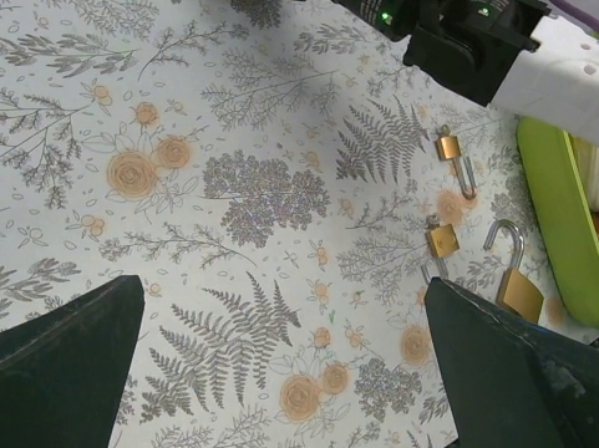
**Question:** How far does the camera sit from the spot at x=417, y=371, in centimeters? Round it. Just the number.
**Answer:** 50

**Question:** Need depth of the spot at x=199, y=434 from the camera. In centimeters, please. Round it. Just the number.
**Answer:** 37

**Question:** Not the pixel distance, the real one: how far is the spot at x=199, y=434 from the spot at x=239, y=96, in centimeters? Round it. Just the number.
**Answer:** 30

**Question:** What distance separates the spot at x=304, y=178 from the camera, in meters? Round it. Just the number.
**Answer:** 0.48

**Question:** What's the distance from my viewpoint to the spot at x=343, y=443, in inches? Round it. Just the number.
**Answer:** 17

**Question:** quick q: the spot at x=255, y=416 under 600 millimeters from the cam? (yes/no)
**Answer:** yes

